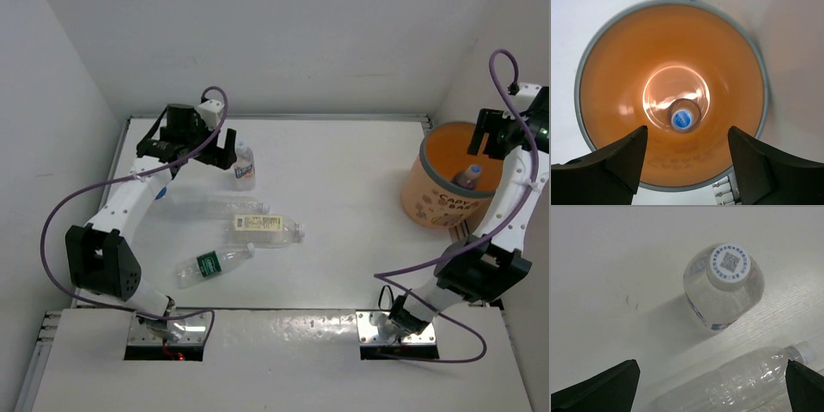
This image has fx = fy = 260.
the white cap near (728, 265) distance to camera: 0.18m.
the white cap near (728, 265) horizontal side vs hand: Right.
